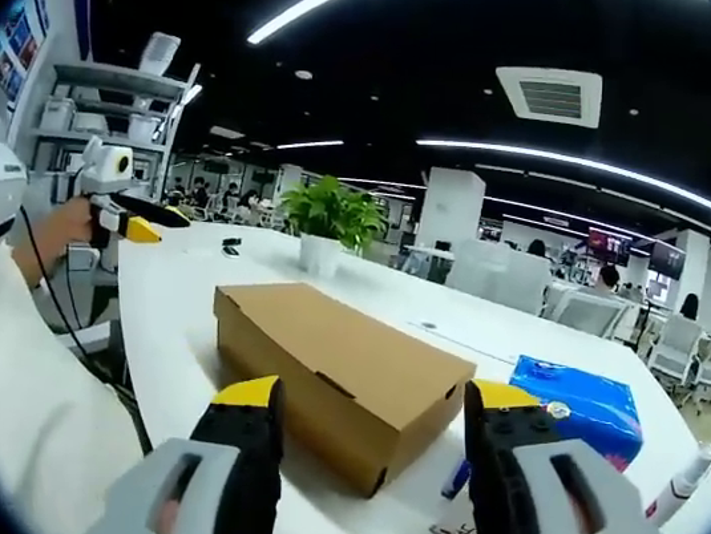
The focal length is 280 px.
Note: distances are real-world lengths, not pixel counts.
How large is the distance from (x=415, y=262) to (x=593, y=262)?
264.5cm

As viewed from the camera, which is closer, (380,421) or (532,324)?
(380,421)

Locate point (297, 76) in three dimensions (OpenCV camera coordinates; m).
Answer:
(-0.777, -2.438, 2.930)

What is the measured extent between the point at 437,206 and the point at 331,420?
5072 mm

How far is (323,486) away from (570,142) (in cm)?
398.2

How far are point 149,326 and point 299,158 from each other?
540.4cm

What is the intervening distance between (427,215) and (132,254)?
4.855 meters

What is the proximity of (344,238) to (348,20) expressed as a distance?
2.262 metres

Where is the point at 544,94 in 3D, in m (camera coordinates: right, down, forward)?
(1.694, -1.541, 1.729)

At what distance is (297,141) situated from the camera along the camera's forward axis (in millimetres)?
5029

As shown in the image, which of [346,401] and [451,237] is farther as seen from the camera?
[451,237]

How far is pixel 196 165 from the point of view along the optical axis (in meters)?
5.001

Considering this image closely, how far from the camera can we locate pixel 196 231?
121.8 cm

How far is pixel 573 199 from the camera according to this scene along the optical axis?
4.255 meters

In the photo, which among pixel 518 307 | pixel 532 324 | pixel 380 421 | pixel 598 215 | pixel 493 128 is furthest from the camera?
pixel 598 215

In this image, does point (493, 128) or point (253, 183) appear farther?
point (253, 183)

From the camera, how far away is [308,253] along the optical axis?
3.049ft

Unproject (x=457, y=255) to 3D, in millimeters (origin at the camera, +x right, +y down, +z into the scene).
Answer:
(488, -52, 1274)

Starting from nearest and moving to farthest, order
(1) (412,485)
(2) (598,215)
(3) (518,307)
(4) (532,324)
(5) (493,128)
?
1. (1) (412,485)
2. (4) (532,324)
3. (3) (518,307)
4. (5) (493,128)
5. (2) (598,215)

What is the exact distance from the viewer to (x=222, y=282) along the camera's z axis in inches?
24.73

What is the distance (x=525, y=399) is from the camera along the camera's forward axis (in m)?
0.075

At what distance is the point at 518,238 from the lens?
480.0cm

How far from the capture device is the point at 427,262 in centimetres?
416.2
